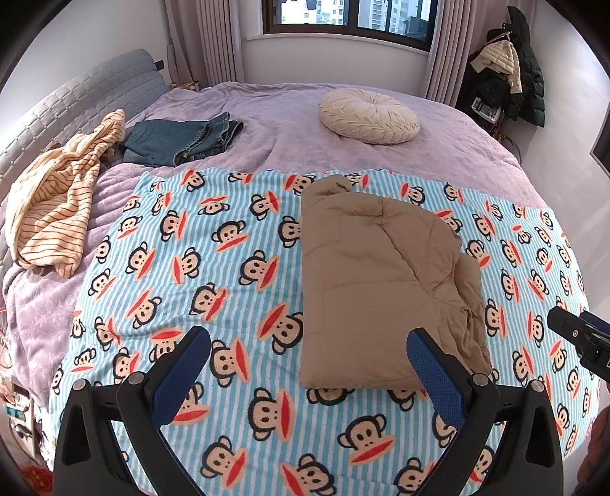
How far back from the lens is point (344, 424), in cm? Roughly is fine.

Looks like 28 cm.

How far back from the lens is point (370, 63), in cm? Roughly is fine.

Looks like 128 cm.

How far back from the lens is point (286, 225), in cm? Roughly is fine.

Looks like 49 cm.

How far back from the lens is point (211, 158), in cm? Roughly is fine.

Looks like 65 cm.

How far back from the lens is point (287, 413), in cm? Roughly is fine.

Looks like 29 cm.

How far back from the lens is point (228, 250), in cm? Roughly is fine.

Looks like 46 cm.

